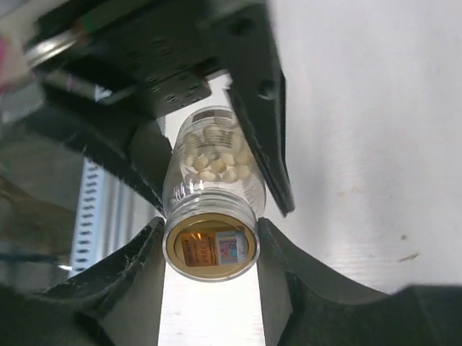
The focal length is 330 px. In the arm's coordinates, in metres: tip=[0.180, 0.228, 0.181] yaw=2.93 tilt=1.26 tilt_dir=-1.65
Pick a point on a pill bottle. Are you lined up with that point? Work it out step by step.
Pill bottle: at (213, 198)
Where the gripper would land if it went straight down: (213, 226)
Offset right in the image: about 0.009 m
Offset up in the image: about 0.006 m
Image right, in the arm's axes = (cos(yaw), sin(yaw)) = (cos(2.93), sin(2.93)) = (-0.978, 0.210)
Image up, in the arm's axes = (-sin(yaw), cos(yaw)) = (-0.210, -0.978)
Move = offset right * image right + offset up * image up = 0.009 * (-0.978, 0.210) + 0.006 * (-0.210, -0.978) = (-0.010, -0.004) m
New position = tip + move = (0.180, 0.228) + (-0.010, -0.004) = (0.170, 0.224) m
Length of the move = sqrt((-0.010)^2 + (-0.004)^2) = 0.011 m
Lined up (within 0.02 m)? 0.011 < 0.02, so yes
